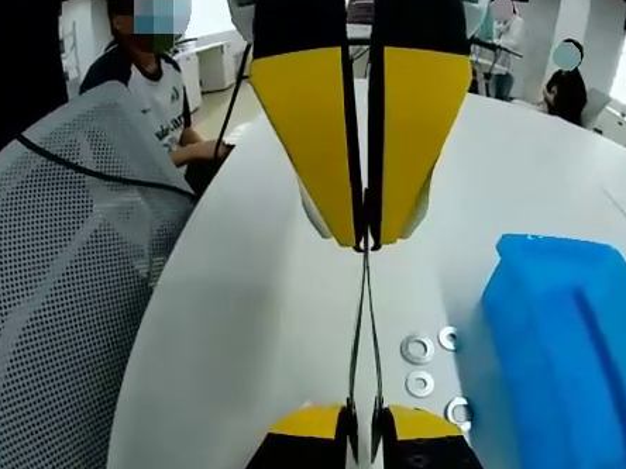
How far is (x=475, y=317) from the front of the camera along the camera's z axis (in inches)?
6.60

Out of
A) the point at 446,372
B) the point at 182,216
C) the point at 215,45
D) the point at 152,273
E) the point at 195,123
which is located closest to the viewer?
the point at 446,372

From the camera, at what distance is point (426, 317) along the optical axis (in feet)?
0.56

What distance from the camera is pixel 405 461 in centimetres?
6.2

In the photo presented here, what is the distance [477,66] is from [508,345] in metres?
2.36

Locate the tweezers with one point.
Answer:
[364, 265]

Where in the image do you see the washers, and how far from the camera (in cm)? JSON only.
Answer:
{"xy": [409, 349], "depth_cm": 15.6}

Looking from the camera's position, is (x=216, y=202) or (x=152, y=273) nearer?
(x=152, y=273)

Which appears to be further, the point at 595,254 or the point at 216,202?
the point at 216,202

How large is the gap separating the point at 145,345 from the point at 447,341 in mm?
195

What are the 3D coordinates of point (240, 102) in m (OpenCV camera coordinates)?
(-0.886, -1.531, 3.158)

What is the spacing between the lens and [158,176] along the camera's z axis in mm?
250

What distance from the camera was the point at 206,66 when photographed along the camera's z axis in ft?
11.20

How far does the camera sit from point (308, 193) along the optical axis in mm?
68

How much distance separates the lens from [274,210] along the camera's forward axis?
10.41 inches

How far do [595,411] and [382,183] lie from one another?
199 millimetres

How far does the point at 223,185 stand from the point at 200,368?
0.651 ft

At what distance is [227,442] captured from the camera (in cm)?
12.2

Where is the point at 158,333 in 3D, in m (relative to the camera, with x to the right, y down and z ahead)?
(-0.107, 0.061, 0.174)
